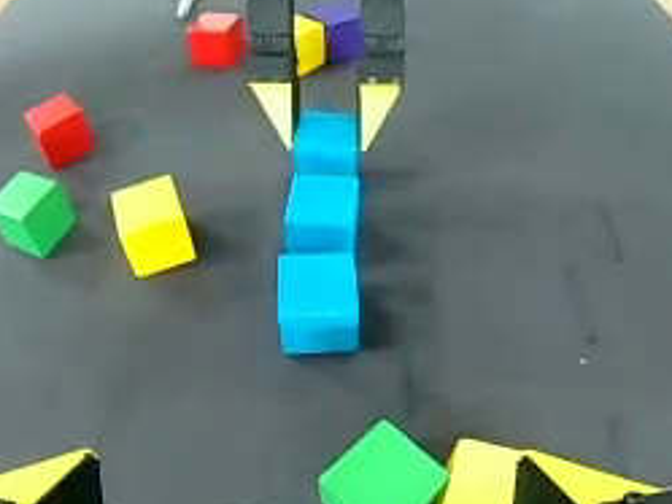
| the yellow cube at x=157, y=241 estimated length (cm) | 4.1 |
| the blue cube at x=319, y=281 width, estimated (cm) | 2.9 |
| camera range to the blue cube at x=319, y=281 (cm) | 21.7 |
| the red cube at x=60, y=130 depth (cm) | 29.9 |
